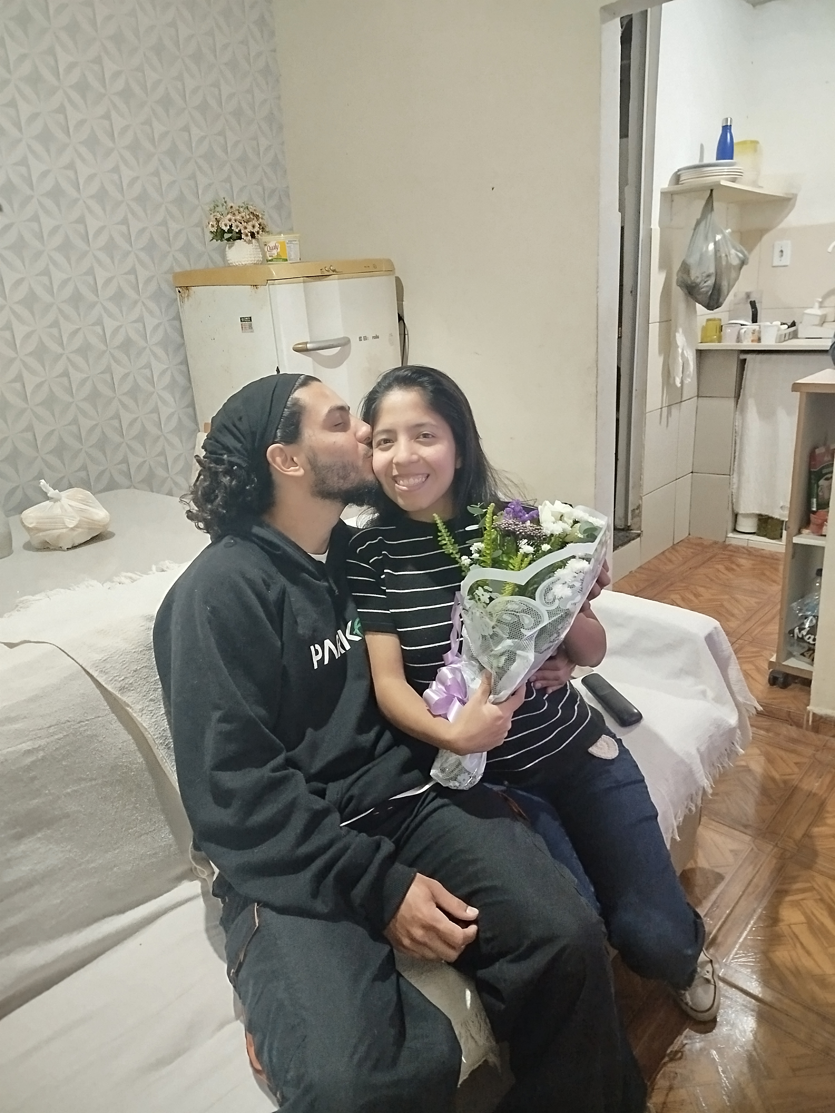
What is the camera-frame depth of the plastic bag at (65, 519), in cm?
181.5
